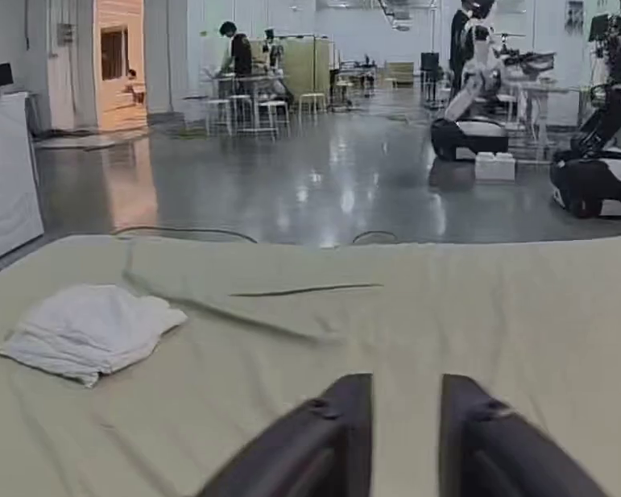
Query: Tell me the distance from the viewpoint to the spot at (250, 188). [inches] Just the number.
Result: 137.6
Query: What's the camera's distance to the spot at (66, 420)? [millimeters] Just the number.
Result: 527
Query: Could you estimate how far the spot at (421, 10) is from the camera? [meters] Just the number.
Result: 6.241
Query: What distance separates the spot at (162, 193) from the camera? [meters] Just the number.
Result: 3.515
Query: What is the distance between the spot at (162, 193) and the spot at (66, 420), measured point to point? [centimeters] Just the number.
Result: 317.2
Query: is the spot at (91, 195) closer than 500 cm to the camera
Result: Yes
